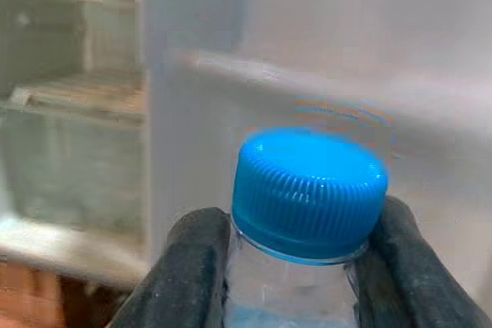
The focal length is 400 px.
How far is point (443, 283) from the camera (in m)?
0.064
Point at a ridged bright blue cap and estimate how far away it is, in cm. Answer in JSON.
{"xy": [309, 194], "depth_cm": 6.8}
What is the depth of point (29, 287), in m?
0.754
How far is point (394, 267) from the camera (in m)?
0.068
